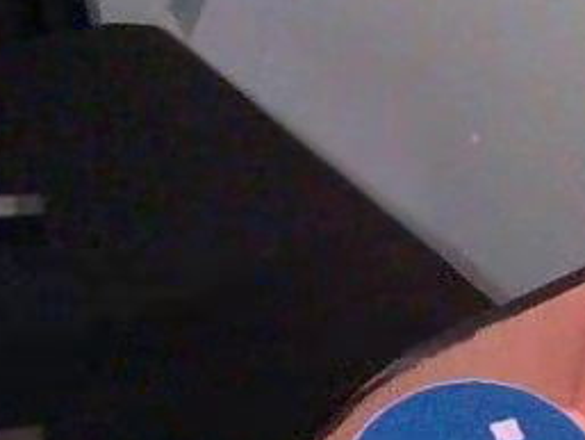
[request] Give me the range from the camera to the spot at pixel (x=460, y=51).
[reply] Looks like 42.6 cm.
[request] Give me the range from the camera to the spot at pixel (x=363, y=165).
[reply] Looks like 55.1 cm.
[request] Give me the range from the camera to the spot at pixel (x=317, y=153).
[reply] Looks like 59.8 cm.
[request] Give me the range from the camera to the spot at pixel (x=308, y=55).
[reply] Looks like 56.5 cm.
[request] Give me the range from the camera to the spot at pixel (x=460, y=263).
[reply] Looks like 48.9 cm.
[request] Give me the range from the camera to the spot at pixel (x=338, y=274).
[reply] Looks like 48.4 cm.
